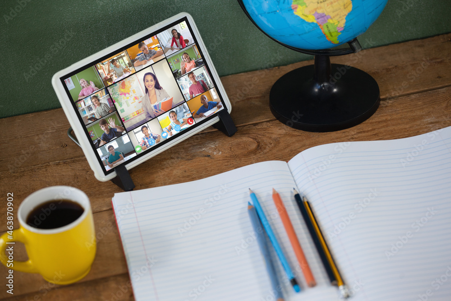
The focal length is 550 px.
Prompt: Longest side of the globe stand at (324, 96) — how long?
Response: 15.9 centimeters.

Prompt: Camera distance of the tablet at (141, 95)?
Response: 72.9 centimeters.

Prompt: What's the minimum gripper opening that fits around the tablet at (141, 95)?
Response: 20.3 centimeters.

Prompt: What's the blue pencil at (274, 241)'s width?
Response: 0.7 centimeters.

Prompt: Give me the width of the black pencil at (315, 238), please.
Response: 0.6 centimeters.

